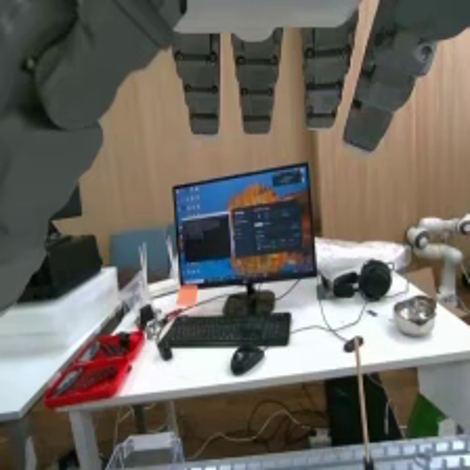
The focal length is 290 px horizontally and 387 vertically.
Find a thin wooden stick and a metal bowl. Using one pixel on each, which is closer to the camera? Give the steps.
Thin wooden stick: at (357, 355), depth ≈ 39.3 cm
Metal bowl: at (414, 315), depth ≈ 82.9 cm
Depths: 39.3 < 82.9
Answer: thin wooden stick
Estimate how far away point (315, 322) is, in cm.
98.7
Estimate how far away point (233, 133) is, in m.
2.789
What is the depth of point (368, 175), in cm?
255.2
